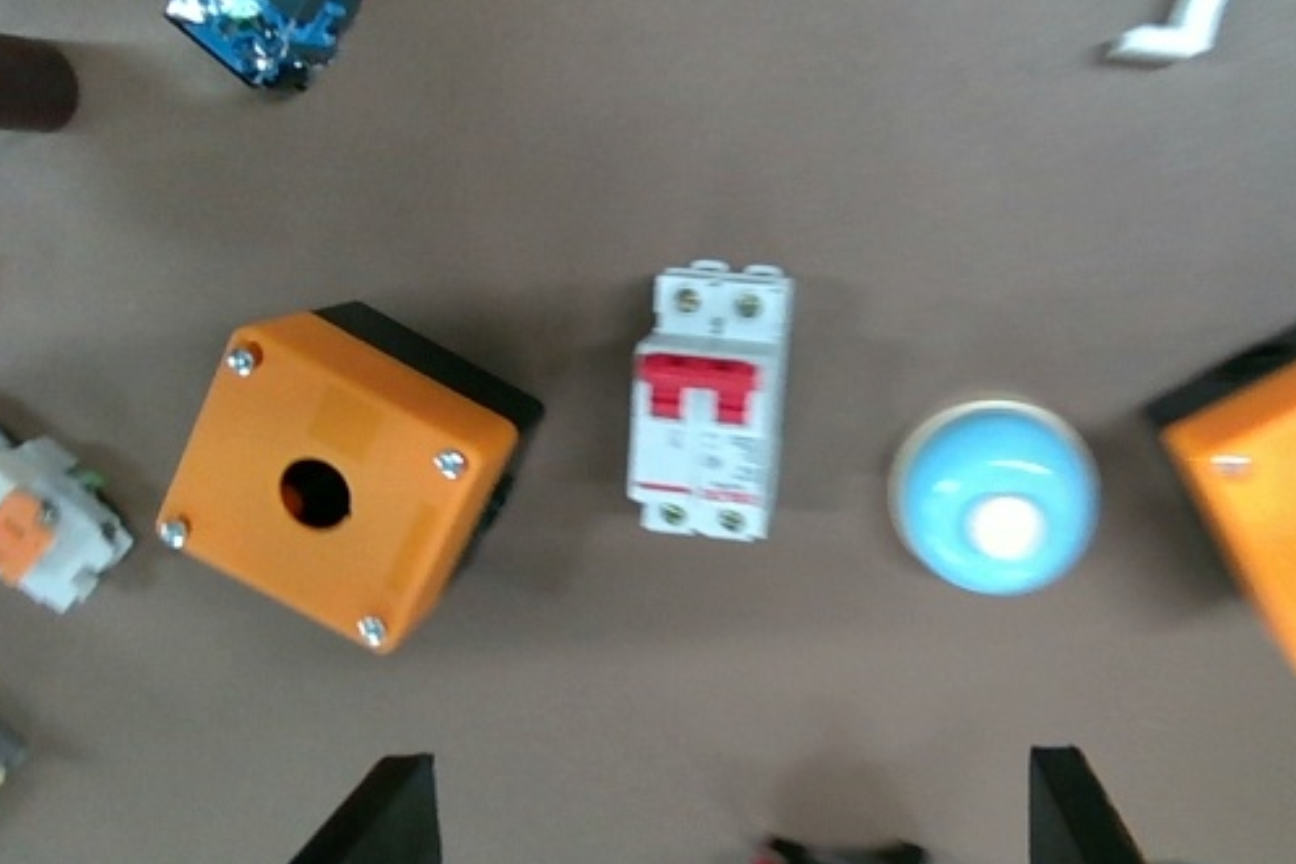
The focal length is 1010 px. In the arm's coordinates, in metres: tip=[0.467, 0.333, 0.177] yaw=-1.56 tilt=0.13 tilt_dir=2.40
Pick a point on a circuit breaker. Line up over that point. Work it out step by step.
Circuit breaker: at (709, 373)
Where the gripper would land: (810, 466)
Offset right in the image ~ -0.021 m
Offset up in the image ~ 0.044 m
Image right, in the arm's axes = (cos(yaw), sin(yaw)) = (cos(-1.56), sin(-1.56)) = (0.011, -1.000)
Image up, in the arm's axes = (-sin(yaw), cos(yaw)) = (1.000, 0.011)
Move = offset right * image right + offset up * image up = -0.021 * (0.011, -1.000) + 0.044 * (1.000, 0.011) = (0.044, 0.021) m
New position = tip + move = (0.467, 0.333) + (0.044, 0.021) = (0.511, 0.354) m
Distance to move = sqrt(0.044**2 + 0.021**2) = 0.049 m
Lined up already (within 0.02 m)? 0.049 >= 0.02, so no
